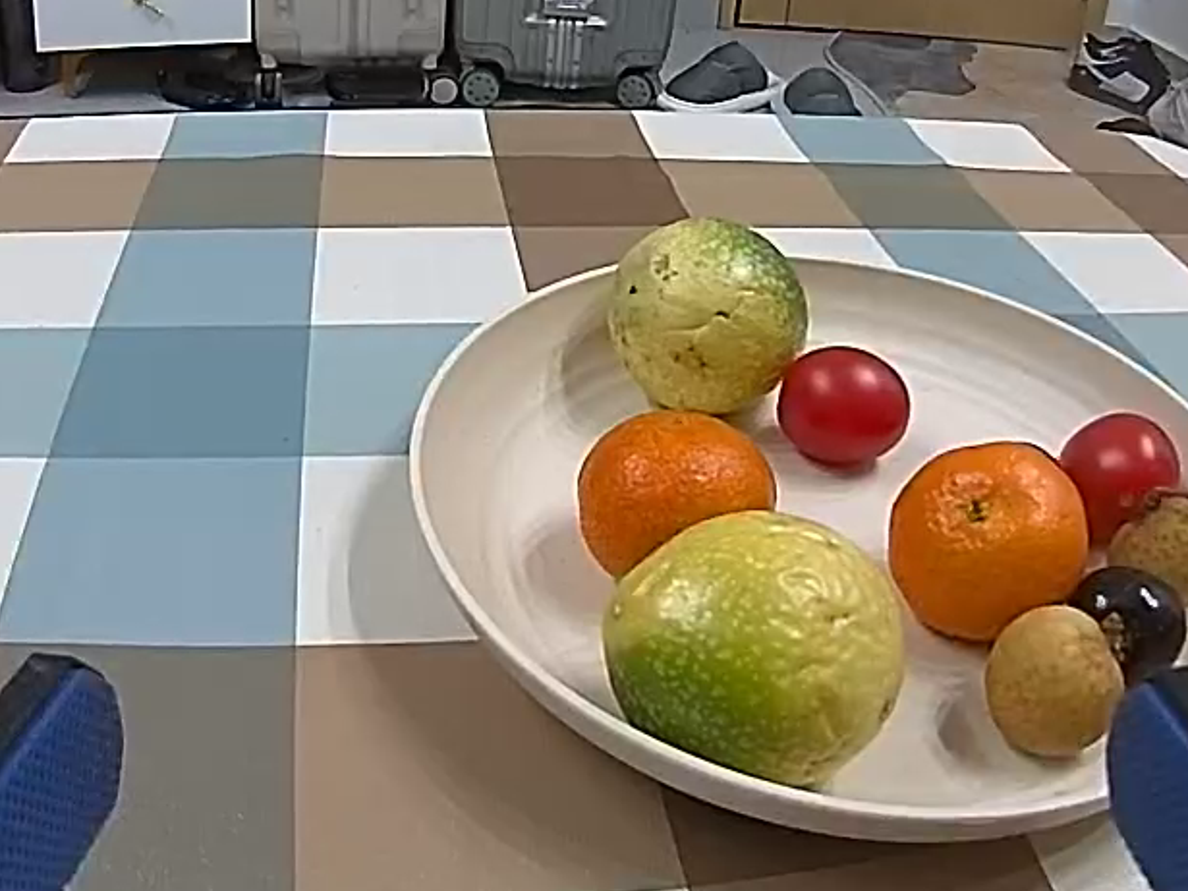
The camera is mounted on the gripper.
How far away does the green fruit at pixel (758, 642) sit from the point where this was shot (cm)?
17.8

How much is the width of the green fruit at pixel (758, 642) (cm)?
4.9

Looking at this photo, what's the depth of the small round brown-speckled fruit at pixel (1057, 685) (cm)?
19.9

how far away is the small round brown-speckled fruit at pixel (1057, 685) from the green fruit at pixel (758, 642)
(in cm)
6.5

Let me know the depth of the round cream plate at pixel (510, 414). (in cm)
28.6

